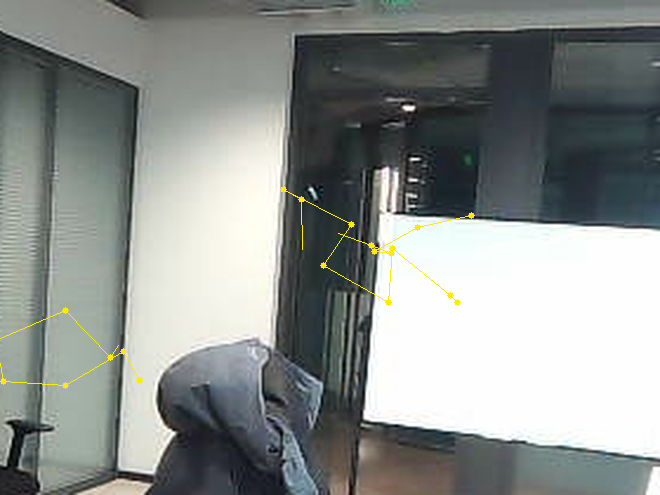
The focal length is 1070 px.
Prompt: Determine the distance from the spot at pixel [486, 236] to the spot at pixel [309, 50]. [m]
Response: Close to 2.20 m.

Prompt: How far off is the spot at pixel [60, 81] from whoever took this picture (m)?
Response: Looks like 4.52 m.

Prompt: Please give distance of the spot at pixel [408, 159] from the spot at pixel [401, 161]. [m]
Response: Around 0.03 m.

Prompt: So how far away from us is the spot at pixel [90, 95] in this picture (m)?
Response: It's roughly 4.74 m from the lens.

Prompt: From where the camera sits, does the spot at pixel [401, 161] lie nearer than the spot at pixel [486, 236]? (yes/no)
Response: no

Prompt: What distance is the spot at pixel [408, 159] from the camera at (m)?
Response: I'd say 4.97 m.

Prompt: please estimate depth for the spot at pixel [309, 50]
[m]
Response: It's 5.01 m away.

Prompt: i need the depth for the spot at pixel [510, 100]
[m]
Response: Its depth is about 4.69 m.

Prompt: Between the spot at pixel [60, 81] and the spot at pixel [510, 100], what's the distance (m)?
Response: Roughly 1.90 m in a straight line.

